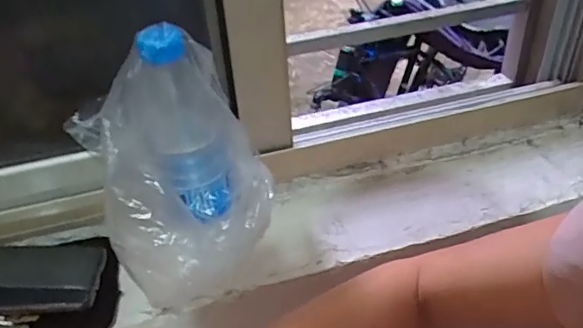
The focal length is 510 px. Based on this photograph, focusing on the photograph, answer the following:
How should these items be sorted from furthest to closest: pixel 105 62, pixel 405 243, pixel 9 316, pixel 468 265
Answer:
pixel 105 62 > pixel 405 243 > pixel 9 316 > pixel 468 265

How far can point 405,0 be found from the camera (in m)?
1.571

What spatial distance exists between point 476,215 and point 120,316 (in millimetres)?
346

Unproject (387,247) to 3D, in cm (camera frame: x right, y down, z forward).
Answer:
(9.0, 7.9, 48.6)

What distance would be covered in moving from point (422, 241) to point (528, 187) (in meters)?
0.137

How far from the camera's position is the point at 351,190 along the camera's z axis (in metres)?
0.551

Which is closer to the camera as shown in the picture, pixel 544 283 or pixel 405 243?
pixel 544 283

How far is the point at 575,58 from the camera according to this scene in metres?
0.573

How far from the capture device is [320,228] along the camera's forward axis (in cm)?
50.8

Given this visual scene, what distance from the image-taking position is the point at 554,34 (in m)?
0.597

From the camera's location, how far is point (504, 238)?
0.349 meters

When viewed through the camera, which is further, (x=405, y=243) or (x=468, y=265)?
(x=405, y=243)

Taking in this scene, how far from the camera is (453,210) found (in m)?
0.514

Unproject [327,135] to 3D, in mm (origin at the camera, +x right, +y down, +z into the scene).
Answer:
(39, -31, 562)

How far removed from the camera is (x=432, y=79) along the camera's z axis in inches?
75.96

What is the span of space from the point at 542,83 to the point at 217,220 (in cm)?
43.0

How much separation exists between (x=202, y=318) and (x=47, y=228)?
0.558 feet

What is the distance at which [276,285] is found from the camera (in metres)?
0.465

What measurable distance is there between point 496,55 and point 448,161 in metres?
1.144

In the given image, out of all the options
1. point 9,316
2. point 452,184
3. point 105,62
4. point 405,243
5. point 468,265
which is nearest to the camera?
point 468,265

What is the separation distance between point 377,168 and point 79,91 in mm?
448

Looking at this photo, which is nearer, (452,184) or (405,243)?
(405,243)

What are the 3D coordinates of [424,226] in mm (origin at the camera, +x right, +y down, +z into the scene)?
(128, 60, 497)
